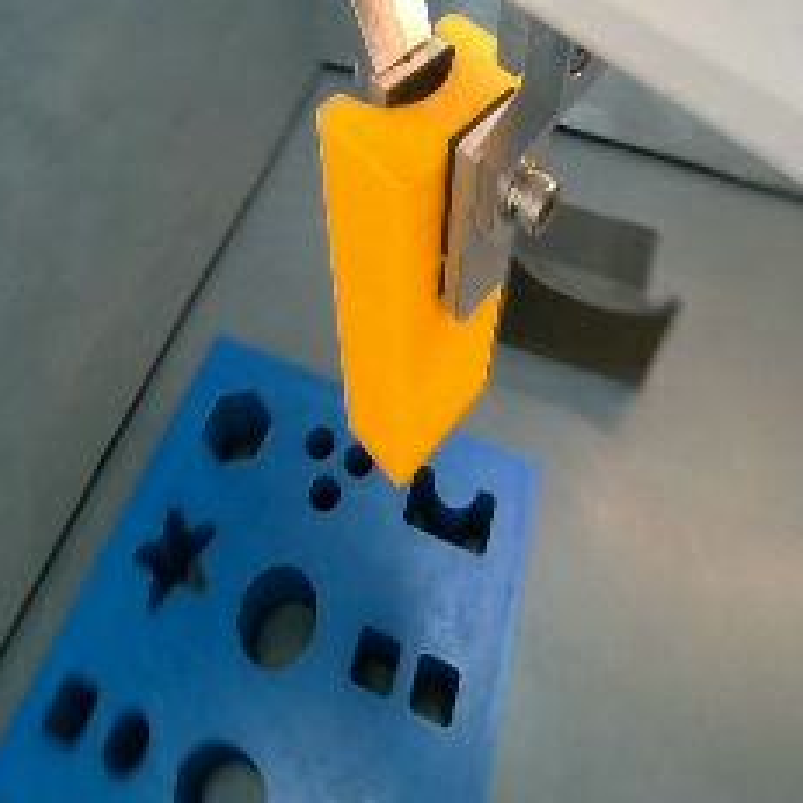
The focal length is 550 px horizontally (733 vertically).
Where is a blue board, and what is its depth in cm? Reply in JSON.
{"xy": [262, 596], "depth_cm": 31.8}
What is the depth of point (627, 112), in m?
0.557
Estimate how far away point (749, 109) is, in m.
0.063
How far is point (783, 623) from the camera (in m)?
0.346
